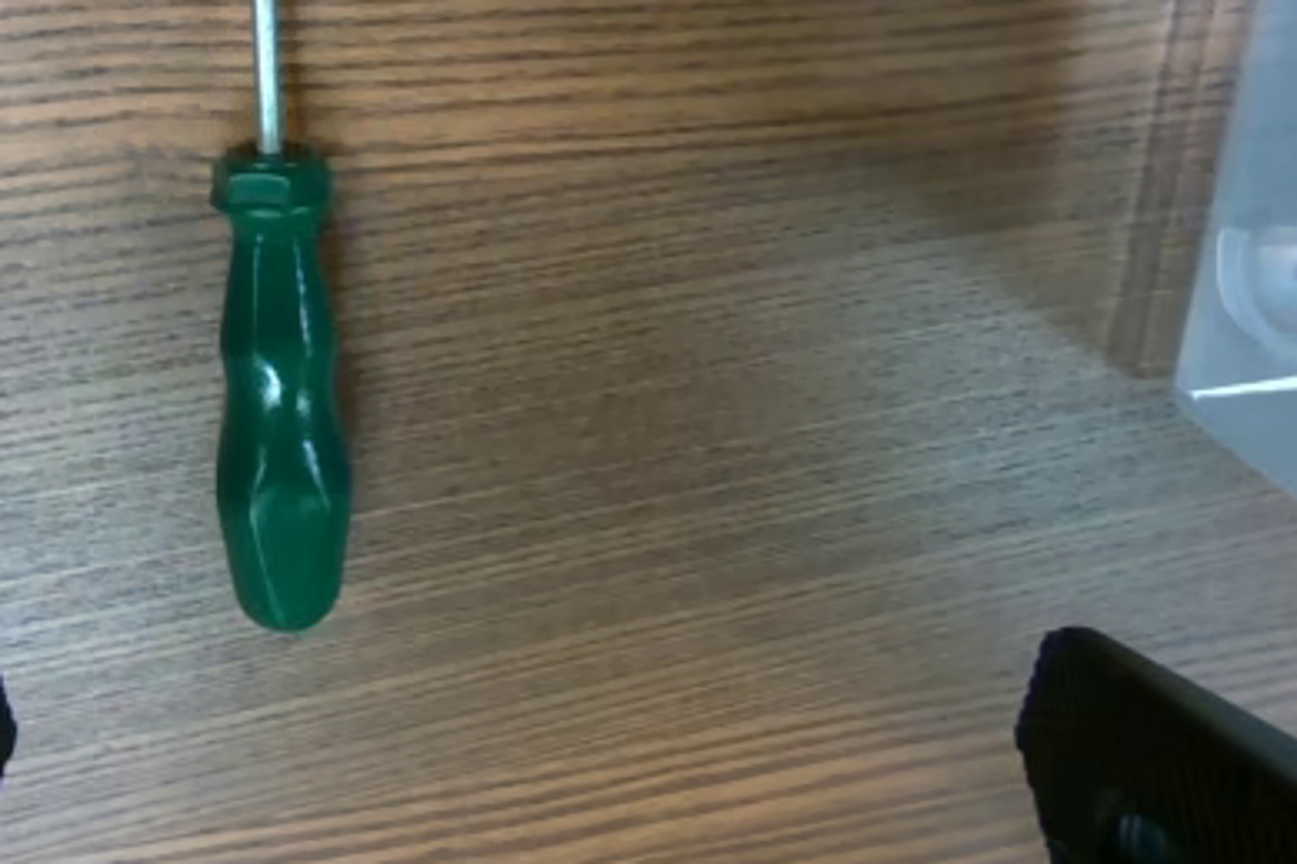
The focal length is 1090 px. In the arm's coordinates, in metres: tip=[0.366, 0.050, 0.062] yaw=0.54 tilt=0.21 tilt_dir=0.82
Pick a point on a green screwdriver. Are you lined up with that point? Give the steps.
Green screwdriver: at (278, 448)
Where the gripper would land: (416, 326)
Gap right in the image ≈ -0.020 m
Gap up in the image ≈ -0.009 m
Image right, in the arm's axes = (cos(yaw), sin(yaw)) = (cos(0.54), sin(0.54)) = (0.858, 0.514)
Image up, in the arm's axes = (-sin(yaw), cos(yaw)) = (-0.514, 0.858)
Move = gap right × image right + gap up × image up = -0.020 × (0.858, 0.514) + (-0.009) × (-0.514, 0.858) = (-0.013, -0.018) m
Goal = tip + move = (0.366, 0.050) + (-0.013, -0.018) = (0.353, 0.032) m
Distance to move = √((-0.013)² + (-0.018)²) = 0.022 m
Lined up (within 0.02 m)? 0.022 ≥ 0.02, so no
